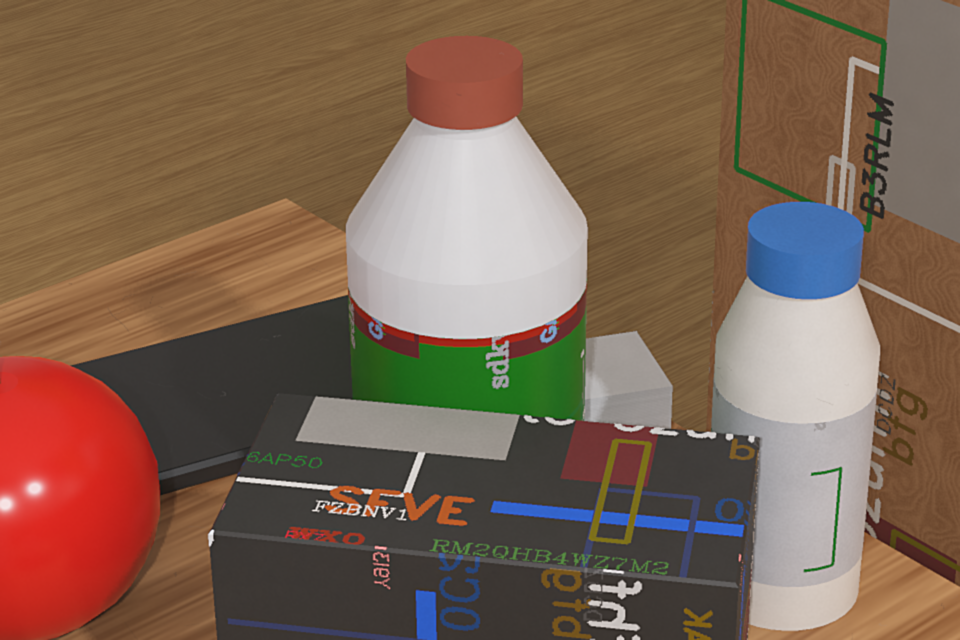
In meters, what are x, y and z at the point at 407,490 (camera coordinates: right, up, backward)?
(-0.018, -0.042, -0.567)

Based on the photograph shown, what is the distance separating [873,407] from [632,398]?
91mm

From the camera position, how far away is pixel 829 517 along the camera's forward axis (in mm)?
624

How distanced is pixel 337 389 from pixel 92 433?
13.9 centimetres

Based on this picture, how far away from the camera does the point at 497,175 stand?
1.932 feet

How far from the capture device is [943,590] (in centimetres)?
65.7

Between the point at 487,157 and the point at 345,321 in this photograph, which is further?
the point at 345,321

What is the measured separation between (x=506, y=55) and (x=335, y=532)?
0.433 feet

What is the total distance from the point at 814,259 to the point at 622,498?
8.3cm

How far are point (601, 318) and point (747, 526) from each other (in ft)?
6.190

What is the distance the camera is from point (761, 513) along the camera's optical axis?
0.624m

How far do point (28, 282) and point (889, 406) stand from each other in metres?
1.644

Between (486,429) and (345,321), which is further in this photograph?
(345,321)

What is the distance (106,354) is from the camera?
0.774 m

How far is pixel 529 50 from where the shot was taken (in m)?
3.054

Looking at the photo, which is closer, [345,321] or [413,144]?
[413,144]

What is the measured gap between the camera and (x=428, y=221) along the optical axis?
1.932 ft

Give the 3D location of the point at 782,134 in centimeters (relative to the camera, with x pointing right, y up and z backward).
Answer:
(13.3, 8.2, -101.6)

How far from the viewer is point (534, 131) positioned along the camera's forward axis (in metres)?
2.839

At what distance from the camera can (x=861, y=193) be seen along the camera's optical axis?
0.991 metres

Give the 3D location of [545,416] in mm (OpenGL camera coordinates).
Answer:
(17, -26, -615)
